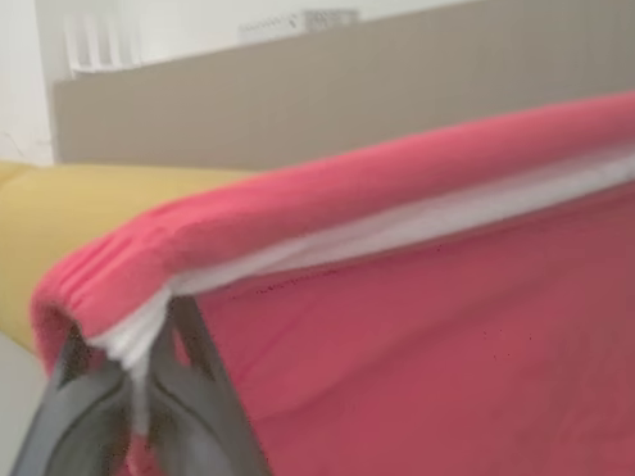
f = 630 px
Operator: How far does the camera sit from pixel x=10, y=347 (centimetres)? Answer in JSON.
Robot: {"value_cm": 116.1}
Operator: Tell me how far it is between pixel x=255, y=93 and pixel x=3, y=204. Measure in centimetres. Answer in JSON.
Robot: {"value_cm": 64.2}
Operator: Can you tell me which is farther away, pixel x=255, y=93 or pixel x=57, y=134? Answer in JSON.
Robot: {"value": "pixel x=57, y=134"}
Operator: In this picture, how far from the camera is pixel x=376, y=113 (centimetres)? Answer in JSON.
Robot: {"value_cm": 97.0}
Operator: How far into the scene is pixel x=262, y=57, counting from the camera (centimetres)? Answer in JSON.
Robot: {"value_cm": 109.7}
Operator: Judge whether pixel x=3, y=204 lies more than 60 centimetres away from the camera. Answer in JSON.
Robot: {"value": true}
